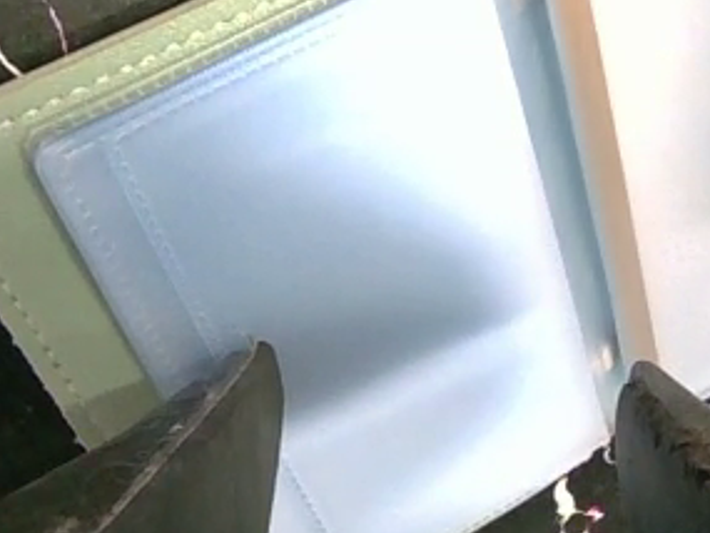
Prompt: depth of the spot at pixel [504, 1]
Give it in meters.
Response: about 0.146 meters

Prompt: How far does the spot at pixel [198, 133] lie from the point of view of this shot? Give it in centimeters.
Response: about 13.7 centimeters

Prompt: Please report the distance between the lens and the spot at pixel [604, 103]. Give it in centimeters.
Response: about 15.9 centimeters

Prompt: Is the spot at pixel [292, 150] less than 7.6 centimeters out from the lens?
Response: no

